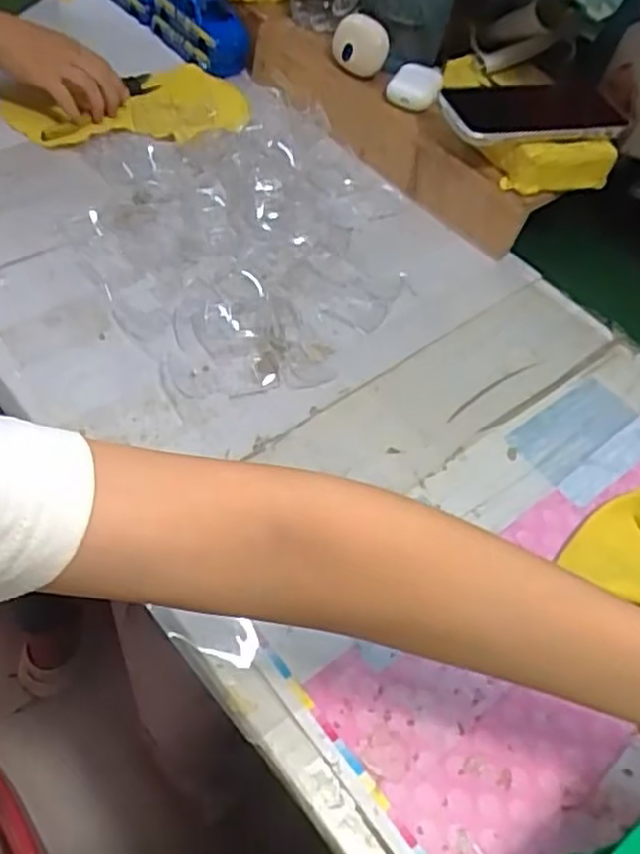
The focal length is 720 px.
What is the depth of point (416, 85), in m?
0.662
